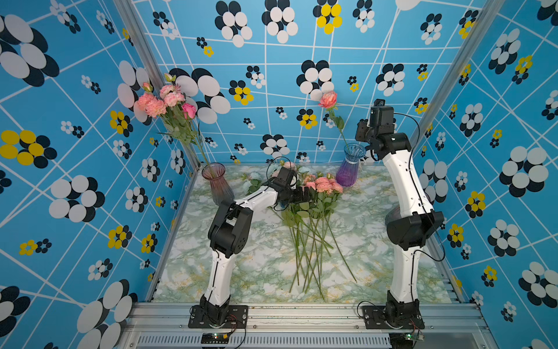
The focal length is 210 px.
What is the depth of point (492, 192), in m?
0.72
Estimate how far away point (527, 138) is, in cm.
60.4
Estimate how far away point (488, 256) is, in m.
0.72
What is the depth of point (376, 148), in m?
0.62
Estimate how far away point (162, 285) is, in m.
0.83
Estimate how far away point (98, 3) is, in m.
0.63
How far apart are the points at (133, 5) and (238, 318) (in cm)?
111.5
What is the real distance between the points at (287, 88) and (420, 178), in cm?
81.0
